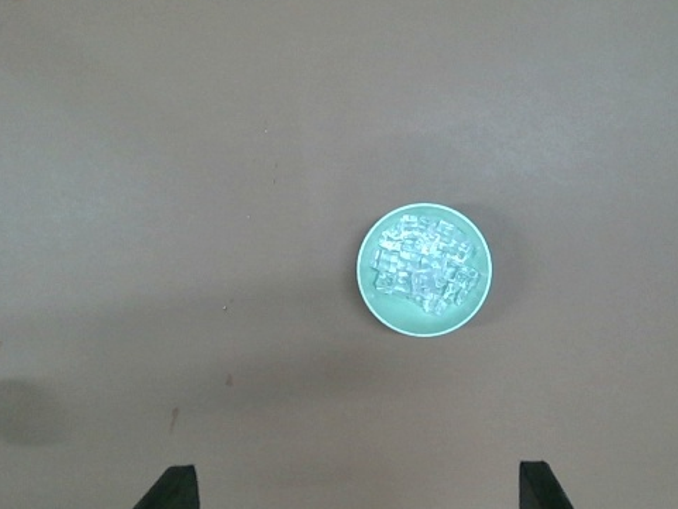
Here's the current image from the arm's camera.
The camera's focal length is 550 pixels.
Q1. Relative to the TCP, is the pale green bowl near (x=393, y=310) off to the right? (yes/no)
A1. Yes

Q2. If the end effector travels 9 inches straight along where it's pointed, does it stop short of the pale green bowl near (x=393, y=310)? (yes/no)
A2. Yes

